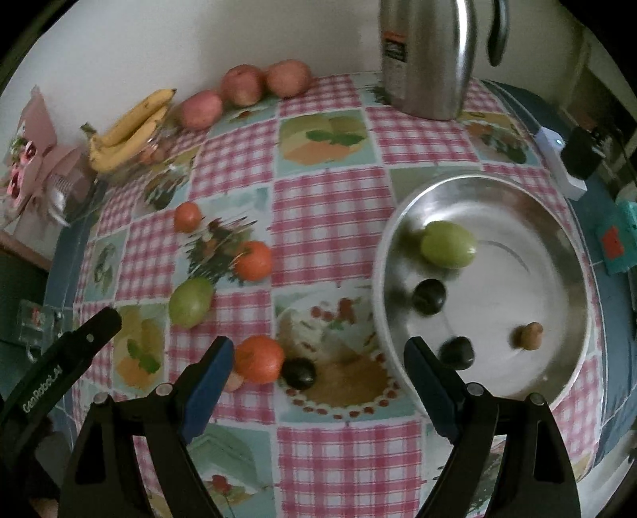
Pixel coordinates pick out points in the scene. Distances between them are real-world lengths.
<question>What distance is there between the spot at pixel (268, 96) and the spot at pixel (236, 456)? No need to be exact. Tell me briefly.</question>
<answer>approx 20 inches</answer>
<question>In this picture, how far from the camera is the spot at pixel (374, 252)? No need to be exact. Tell me briefly.</question>
<answer>The camera is 8 inches from the spot at pixel (374, 252).</answer>
<question>How much farther from the camera is the spot at pixel (233, 71) than the spot at pixel (489, 354)? No need to be exact. Tell me briefly.</question>
<answer>Around 4 inches deeper.</answer>
<question>Has the spot at pixel (236, 456) got more than 10 inches of space between it and the camera? (Y/N)</question>
<answer>N.</answer>
<question>Depth to the spot at pixel (268, 96), please. No need to be exact. Tell me briefly.</question>
<answer>13 inches or so.</answer>
<question>What's the z-distance of the spot at pixel (345, 432) from the camera? No need to be exact. Tell me briefly.</question>
<answer>I'd estimate 7 inches.</answer>
<question>Estimate the real-world distance between the spot at pixel (489, 354) and the spot at pixel (345, 432). No need to be exact. Tell me briefly.</question>
<answer>It's about 5 inches.</answer>
